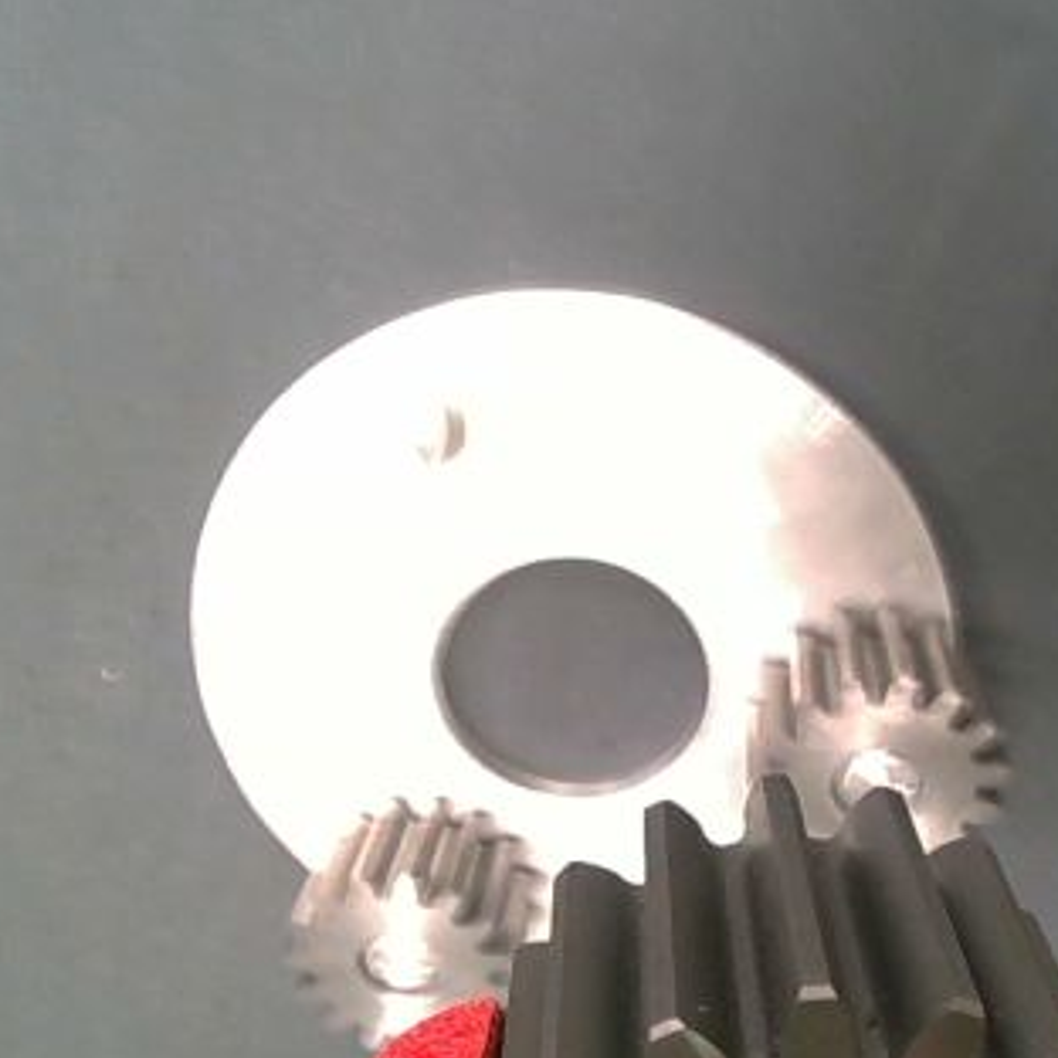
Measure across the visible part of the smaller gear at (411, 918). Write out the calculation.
Real span ≈ 4.6 cm
Endpoints: (304, 978), (527, 855)
Span in the image = √((527 − 304)² + (978 − 855)²) = 255 px
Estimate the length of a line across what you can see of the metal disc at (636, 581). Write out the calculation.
Real span ≈ 13.0 cm
Endpoints: (194, 581), (944, 581)
Span in the image = 944 − 194 = 750 px
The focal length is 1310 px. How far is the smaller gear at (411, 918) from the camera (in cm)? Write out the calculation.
Distance from the camera = focal length × real span ÷ span in the image = 1310 × 4.6 ÷ 255 = 23.6 cm
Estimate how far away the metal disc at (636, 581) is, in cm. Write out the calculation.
Distance from the camera = focal length × real span ÷ span in the image = 1310 × 13.0 ÷ 750 = 22.7 cm
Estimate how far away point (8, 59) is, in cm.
20.0
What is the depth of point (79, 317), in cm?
21.7
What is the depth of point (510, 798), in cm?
24.3
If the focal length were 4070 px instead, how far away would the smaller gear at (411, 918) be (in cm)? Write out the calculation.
Distance from the camera = focal length × real span ÷ span in the image = 4070 × 4.6 ÷ 255 = 73.4 cm
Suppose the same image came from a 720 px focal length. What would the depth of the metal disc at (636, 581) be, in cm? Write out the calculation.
Distance from the camera = focal length × real span ÷ span in the image = 720 × 13.0 ÷ 750 = 12.5 cm
